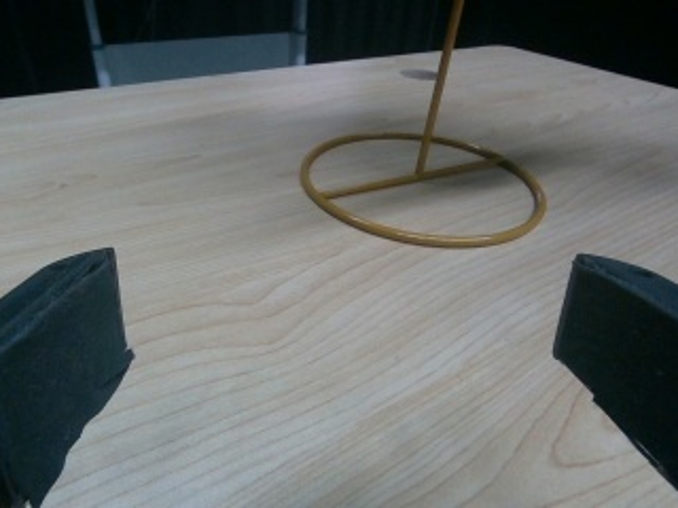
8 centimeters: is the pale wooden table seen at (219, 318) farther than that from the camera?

yes

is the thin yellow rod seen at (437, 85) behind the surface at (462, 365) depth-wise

yes

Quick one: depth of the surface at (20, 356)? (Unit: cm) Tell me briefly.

The distance between the lens and the surface at (20, 356) is 5.8 centimeters.

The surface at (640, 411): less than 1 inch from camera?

no

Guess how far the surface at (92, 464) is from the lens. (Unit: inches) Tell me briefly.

From the viewpoint of this photo, the surface at (92, 464) is 5.4 inches away.

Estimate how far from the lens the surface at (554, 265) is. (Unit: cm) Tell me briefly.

Seen from the camera, the surface at (554, 265) lies at a depth of 25.1 centimeters.

